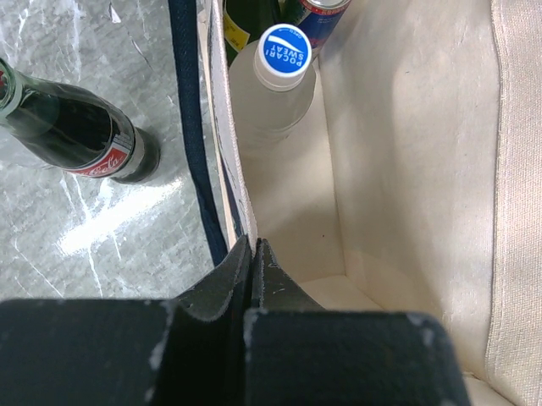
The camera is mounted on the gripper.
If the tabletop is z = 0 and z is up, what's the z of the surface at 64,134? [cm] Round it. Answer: 18
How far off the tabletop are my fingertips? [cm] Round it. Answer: 23
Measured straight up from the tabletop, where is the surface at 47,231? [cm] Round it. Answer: 0
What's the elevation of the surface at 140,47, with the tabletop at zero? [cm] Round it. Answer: 0
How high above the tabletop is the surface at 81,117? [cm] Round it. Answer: 18
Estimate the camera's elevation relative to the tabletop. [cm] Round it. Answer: 38
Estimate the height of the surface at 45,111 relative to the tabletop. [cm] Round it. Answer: 20
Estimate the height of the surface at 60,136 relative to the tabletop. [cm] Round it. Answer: 19
